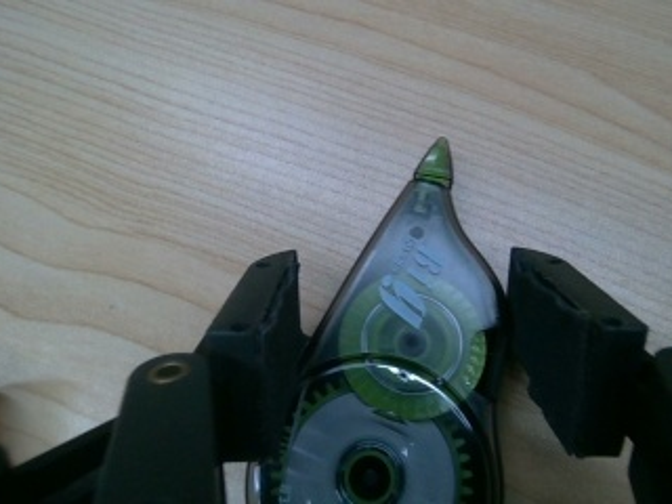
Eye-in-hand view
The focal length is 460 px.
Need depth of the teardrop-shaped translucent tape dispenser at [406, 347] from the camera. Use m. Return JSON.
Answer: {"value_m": 0.092}
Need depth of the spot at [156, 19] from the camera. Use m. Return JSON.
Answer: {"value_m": 0.152}
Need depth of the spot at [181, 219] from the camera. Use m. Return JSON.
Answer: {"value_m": 0.126}
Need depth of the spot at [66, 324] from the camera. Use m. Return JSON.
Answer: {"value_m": 0.118}
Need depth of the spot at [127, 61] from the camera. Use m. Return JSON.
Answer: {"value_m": 0.147}
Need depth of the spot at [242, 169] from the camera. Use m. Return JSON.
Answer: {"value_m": 0.129}
